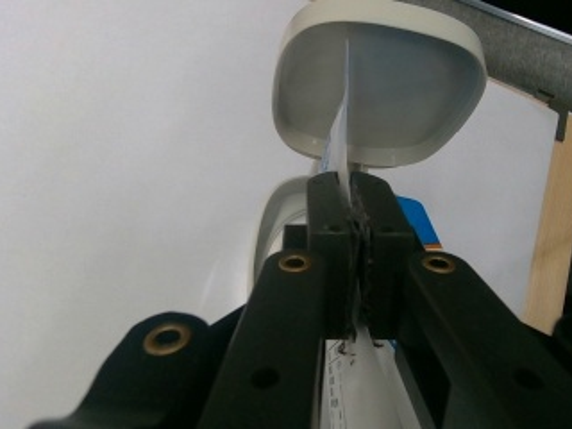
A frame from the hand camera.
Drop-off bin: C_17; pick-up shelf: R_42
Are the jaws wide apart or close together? Close together
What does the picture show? A black gripper holds a thin, pale sheet-like item in front of a rounded pale grey object on a white surface.
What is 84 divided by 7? 12
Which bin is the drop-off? The drop-off bin is C_17.
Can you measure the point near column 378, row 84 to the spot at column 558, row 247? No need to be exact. 10 in
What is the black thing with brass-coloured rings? A gripper
